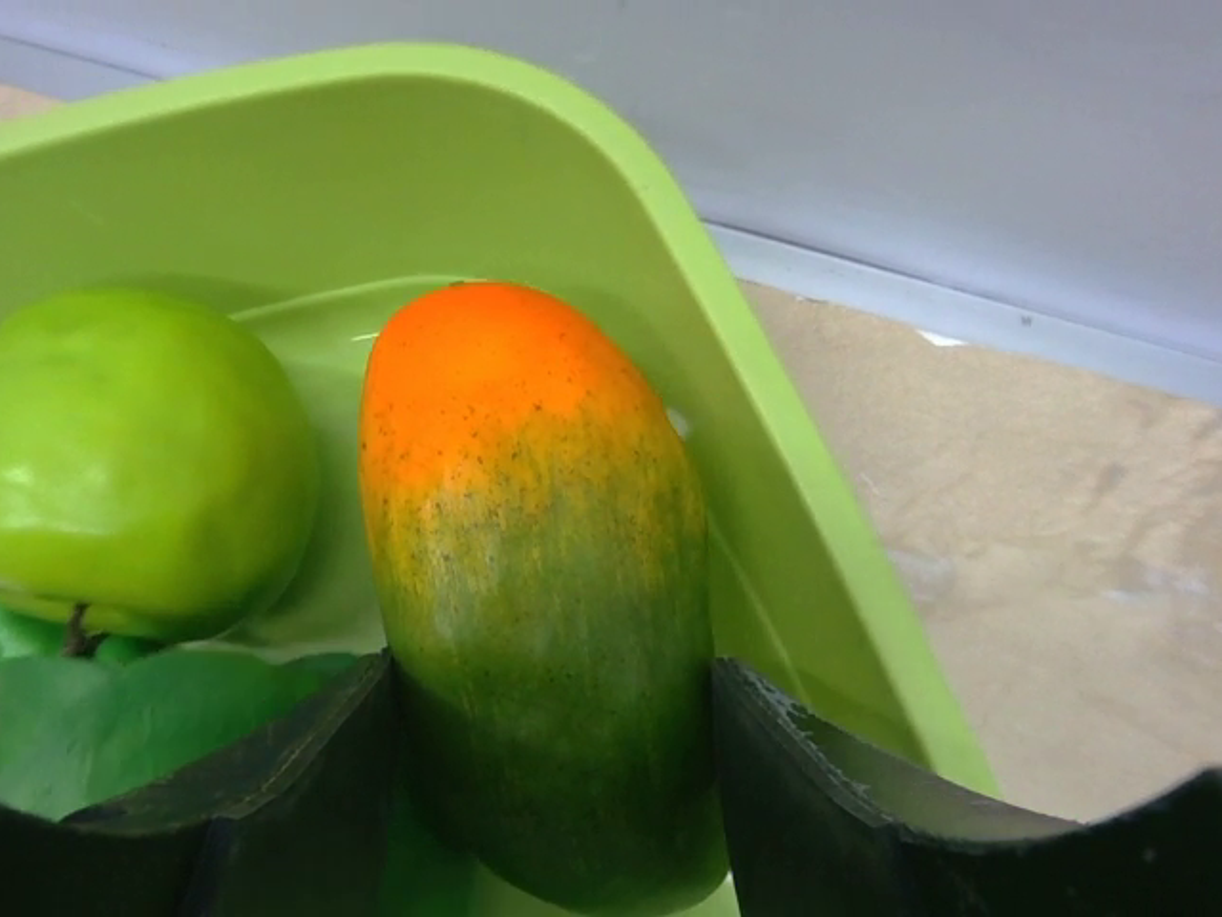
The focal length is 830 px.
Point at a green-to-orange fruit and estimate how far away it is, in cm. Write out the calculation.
Position in the image: (529, 491)
Edge pixels: (385, 624), (706, 578)
Size in the image = √((706 - 385)² + (624 - 578)²) = 324 px
True size ≈ 5.5 cm
Depth = focal length × true size / size in the image = 830 × 5.5 / 324 = 14.1 cm
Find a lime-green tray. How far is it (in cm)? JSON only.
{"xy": [300, 186], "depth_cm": 19.0}
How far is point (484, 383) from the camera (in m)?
0.139
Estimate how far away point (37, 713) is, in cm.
14.4
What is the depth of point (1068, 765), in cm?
20.5
